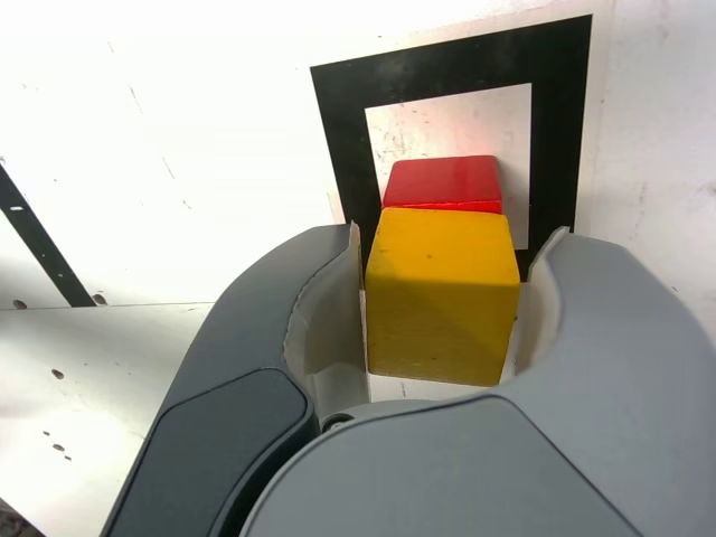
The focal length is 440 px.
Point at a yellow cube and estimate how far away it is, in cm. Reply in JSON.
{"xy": [442, 292], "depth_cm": 11.4}
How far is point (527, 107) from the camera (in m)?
0.159
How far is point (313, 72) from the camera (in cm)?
16.6
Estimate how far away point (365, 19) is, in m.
0.152
